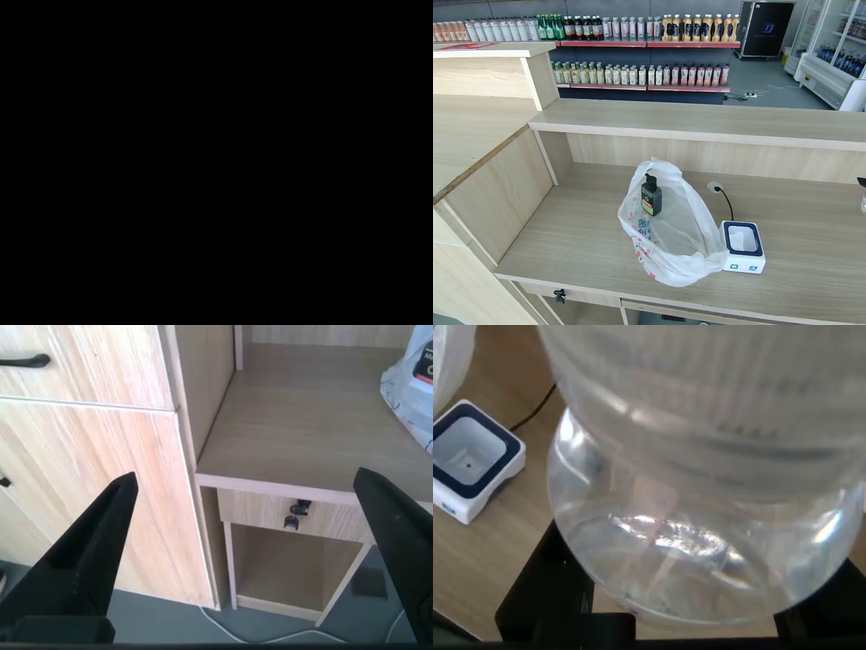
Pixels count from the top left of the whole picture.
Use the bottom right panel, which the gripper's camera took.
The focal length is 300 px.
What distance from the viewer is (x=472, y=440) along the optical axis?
1.116 ft

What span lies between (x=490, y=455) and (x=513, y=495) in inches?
2.90

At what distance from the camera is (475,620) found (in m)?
0.341

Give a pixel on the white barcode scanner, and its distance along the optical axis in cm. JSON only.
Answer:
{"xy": [459, 460], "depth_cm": 33.0}

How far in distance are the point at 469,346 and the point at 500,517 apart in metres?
0.224

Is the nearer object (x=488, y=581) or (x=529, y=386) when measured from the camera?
(x=488, y=581)

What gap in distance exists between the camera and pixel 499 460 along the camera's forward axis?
13.75 inches

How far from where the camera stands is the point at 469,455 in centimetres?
33.6

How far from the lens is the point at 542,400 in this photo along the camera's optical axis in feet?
1.527

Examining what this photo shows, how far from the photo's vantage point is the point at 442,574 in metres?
0.340

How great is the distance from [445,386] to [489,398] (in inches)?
3.32

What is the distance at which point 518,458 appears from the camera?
1.202 feet

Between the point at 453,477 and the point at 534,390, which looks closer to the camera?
the point at 453,477

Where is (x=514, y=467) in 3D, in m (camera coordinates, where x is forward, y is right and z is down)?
(0.374, -0.172, -0.026)

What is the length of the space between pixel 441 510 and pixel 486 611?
135 mm

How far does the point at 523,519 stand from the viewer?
1.305 ft

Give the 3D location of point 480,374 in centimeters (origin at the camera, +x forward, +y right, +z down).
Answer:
(43.4, -25.2, -16.7)

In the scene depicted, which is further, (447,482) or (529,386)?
(529,386)

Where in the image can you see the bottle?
(709, 487)
